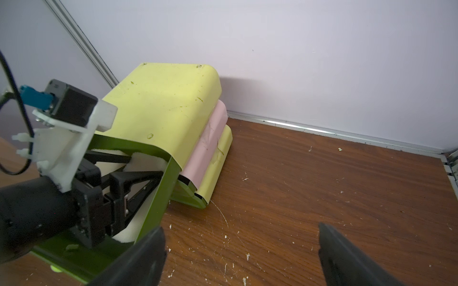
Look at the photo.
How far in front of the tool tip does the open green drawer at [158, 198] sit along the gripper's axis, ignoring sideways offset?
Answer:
104 millimetres from the fingertips.
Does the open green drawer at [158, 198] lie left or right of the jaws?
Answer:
The open green drawer at [158, 198]? left.
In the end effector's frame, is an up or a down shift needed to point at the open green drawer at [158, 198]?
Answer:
It's down in the gripper's frame.
